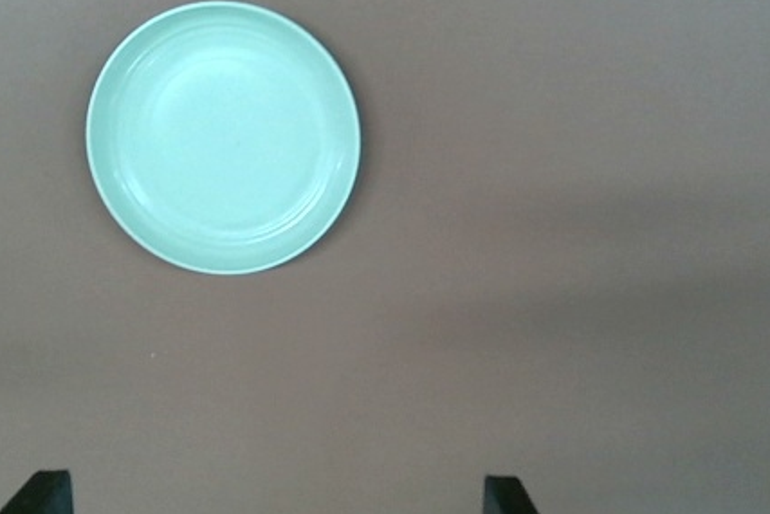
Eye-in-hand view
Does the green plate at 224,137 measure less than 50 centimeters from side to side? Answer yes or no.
Yes.
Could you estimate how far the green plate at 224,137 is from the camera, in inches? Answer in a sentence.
The estimated depth of the green plate at 224,137 from the camera is 20.7 inches.
